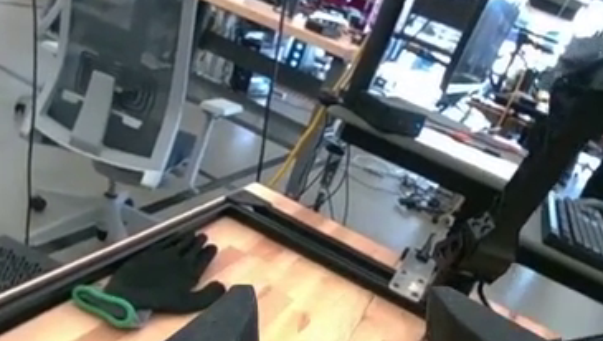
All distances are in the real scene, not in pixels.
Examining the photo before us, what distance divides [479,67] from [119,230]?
59.22 inches

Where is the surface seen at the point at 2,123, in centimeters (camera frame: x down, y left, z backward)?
(-26.0, 167.7, -302.4)

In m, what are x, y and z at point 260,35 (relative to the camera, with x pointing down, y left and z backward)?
(-0.832, 0.258, -3.438)

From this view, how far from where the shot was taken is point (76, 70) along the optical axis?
6.287 feet

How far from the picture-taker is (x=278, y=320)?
661 mm

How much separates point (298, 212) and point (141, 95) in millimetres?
1129

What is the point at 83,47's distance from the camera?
1915 mm

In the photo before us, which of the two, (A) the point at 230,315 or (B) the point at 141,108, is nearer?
(A) the point at 230,315

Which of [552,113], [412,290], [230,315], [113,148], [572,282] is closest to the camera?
[230,315]

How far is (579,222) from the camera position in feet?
4.142

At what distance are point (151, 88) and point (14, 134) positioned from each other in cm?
145.9

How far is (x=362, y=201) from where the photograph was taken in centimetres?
352.8

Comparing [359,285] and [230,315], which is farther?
[359,285]

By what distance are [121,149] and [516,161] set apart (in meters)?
1.287

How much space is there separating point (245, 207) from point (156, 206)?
5.933 feet

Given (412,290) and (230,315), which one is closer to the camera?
(230,315)

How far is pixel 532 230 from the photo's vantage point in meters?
1.148

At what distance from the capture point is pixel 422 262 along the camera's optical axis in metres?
0.905

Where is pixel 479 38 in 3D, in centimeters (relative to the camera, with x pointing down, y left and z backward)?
(-25.8, -35.4, -108.9)

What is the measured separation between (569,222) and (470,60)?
0.459 m

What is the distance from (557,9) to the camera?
4.444 metres

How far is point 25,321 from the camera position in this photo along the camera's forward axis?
1.679ft

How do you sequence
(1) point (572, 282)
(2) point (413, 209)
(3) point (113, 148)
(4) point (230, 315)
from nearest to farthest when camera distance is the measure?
(4) point (230, 315), (1) point (572, 282), (3) point (113, 148), (2) point (413, 209)
